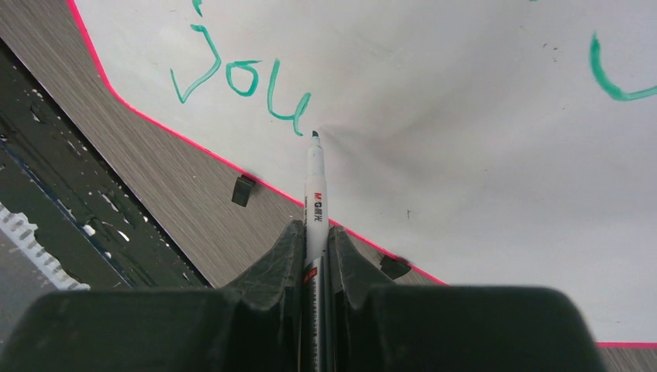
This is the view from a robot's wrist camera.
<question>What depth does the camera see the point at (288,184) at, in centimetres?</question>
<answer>25.5 cm</answer>
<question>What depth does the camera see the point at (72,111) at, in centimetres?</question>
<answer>29.1 cm</answer>
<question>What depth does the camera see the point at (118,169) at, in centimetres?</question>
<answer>30.1 cm</answer>
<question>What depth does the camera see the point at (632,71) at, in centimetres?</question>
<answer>10.1 cm</answer>
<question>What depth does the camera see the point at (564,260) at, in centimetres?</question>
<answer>18.9 cm</answer>
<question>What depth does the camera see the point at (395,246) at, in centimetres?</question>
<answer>26.4 cm</answer>
